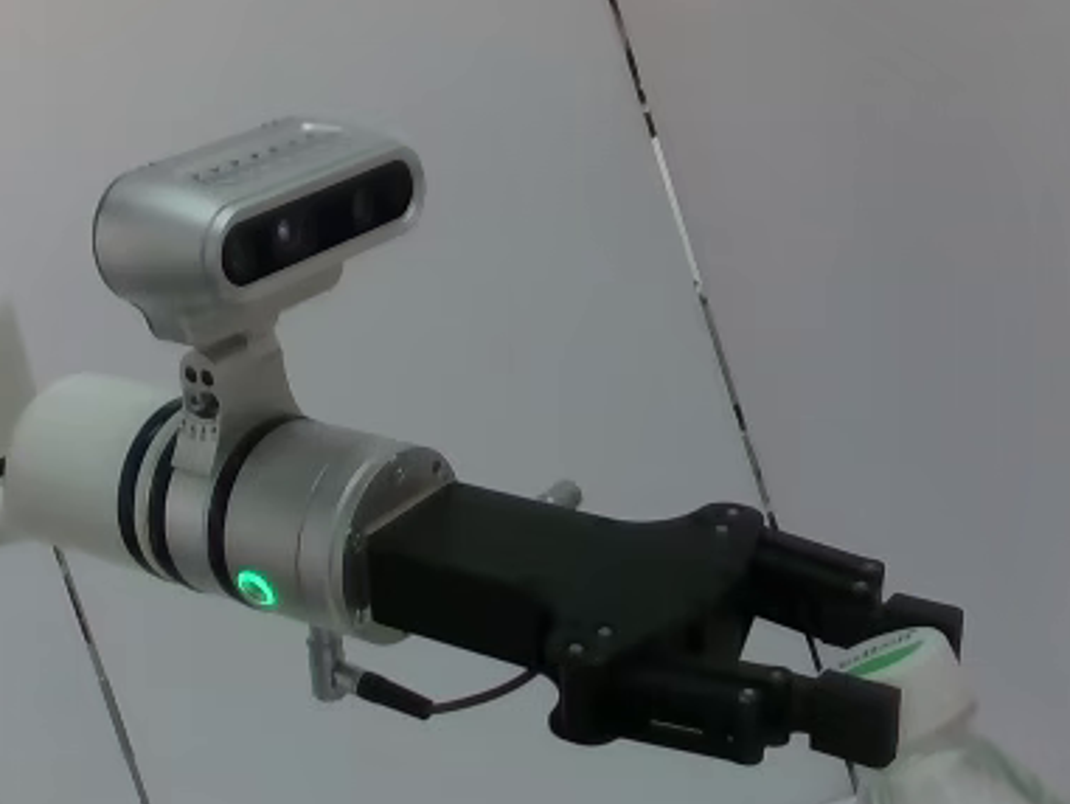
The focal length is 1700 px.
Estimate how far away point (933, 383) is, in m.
0.841
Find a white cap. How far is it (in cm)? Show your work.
Location: (911, 662)
Edge pixels: (884, 636), (932, 731)
Apparent span = √((932 − 884)² + (731 − 636)²) = 106 px
Physical span ≈ 2.6 cm
Depth = focal length × physical span / apparent span = 1700 × 2.6 / 106 = 41.7 cm
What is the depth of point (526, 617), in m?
0.424
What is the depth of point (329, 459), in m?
0.456
